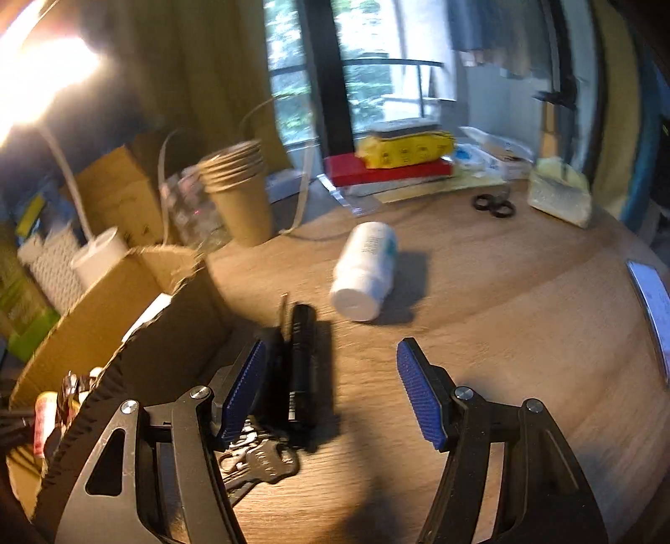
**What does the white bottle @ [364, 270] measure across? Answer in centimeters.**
Somewhere near 4.2 centimeters.

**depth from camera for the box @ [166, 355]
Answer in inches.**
The camera is 5.3 inches from the box @ [166, 355].

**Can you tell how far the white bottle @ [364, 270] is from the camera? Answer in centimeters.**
The camera is 17.1 centimeters from the white bottle @ [364, 270].

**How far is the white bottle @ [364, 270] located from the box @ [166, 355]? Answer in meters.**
Around 0.142 meters.

